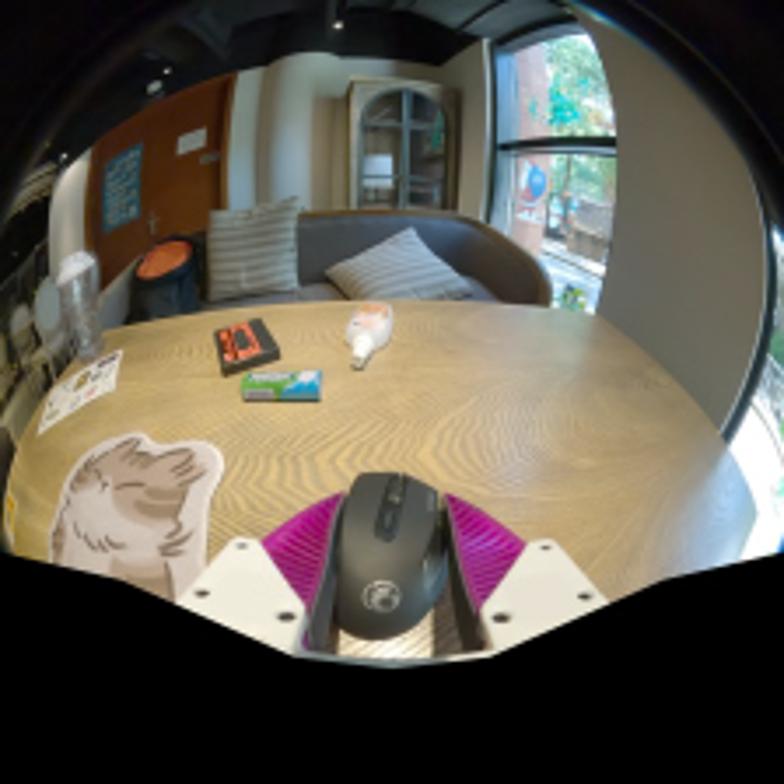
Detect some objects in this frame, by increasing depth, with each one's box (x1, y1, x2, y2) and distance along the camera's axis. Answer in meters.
- green and blue box: [242, 371, 322, 402]; 0.294 m
- black and orange box: [214, 318, 280, 374]; 0.366 m
- white bottle: [346, 301, 392, 368]; 0.397 m
- black trash can: [126, 234, 200, 322]; 0.922 m
- striped pillow: [206, 196, 301, 301]; 1.105 m
- striped pillow: [326, 228, 472, 301]; 1.143 m
- gray sofa: [102, 210, 553, 329]; 1.202 m
- clear glass: [497, 154, 616, 312]; 1.252 m
- clear glass: [410, 130, 444, 178]; 1.829 m
- clear glass: [360, 178, 399, 210]; 1.939 m
- clear glass: [410, 182, 444, 210]; 2.104 m

